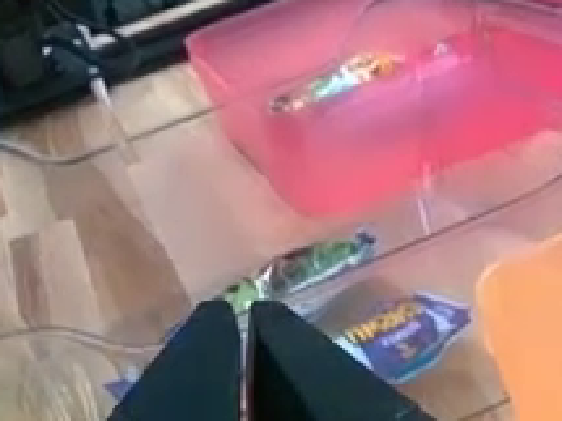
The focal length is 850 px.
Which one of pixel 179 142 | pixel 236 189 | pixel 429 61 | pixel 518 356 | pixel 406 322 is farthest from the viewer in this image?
pixel 179 142

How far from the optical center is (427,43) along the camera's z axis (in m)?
0.640

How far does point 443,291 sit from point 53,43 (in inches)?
19.97

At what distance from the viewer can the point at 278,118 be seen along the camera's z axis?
460 mm

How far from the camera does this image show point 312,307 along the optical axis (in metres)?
0.369

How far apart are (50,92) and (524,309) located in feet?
1.741

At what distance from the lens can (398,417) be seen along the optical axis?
0.075m

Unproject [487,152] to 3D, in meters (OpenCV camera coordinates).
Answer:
(0.111, -0.032, 0.489)

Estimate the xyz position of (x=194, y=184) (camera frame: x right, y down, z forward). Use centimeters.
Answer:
(-5.6, -1.7, 54.1)

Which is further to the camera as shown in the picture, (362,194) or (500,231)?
(362,194)

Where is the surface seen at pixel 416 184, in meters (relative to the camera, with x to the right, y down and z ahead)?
(0.072, -0.015, 0.480)

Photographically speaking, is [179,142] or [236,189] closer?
[236,189]

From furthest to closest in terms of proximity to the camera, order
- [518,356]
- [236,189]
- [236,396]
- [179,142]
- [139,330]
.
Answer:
[179,142] > [236,189] > [139,330] > [518,356] > [236,396]

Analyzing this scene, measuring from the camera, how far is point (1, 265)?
503 mm

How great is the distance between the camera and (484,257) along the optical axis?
40.4cm

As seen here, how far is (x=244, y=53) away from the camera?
594 mm

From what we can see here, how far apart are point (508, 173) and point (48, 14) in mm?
429

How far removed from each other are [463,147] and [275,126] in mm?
104

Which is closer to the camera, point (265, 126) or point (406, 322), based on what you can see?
point (406, 322)

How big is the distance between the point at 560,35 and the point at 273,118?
0.499 feet

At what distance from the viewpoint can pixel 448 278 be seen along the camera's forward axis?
39.4 cm

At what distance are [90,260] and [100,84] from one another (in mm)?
282

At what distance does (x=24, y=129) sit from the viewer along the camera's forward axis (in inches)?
27.77
